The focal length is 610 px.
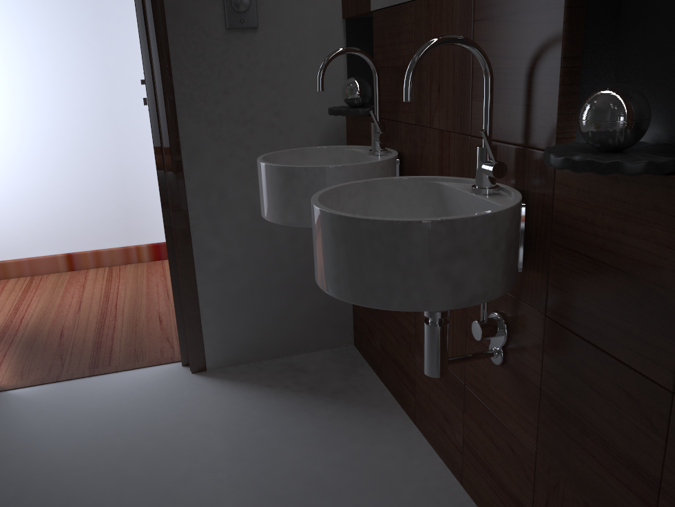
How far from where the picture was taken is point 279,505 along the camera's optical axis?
1.64 metres

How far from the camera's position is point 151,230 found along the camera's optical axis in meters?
3.73

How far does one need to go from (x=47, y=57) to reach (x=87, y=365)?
1829 mm

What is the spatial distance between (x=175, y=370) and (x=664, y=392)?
1.88 metres

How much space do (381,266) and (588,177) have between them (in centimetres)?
38

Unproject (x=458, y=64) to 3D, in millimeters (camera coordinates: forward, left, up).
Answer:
(1408, -278, 435)

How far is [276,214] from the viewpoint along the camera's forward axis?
1707mm

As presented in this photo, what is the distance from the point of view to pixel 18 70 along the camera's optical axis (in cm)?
330

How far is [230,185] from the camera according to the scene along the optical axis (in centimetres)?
221

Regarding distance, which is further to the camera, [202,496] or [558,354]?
[202,496]

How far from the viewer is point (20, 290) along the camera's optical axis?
3365mm

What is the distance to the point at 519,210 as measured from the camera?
1137 mm

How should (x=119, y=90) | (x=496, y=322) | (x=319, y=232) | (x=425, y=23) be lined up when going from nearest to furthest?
(x=319, y=232)
(x=496, y=322)
(x=425, y=23)
(x=119, y=90)

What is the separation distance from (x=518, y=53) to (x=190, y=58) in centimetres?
125

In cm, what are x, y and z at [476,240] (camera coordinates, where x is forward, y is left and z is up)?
(105, -24, 2)

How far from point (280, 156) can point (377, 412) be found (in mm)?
906

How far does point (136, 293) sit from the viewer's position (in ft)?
10.6

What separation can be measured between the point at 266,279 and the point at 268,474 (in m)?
0.80

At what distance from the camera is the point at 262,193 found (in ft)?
5.74

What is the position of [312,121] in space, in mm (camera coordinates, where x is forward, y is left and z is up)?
(2235, 92, 484)

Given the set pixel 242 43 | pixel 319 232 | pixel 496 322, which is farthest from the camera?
pixel 242 43

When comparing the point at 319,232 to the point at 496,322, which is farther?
the point at 496,322

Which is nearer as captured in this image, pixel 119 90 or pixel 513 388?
pixel 513 388
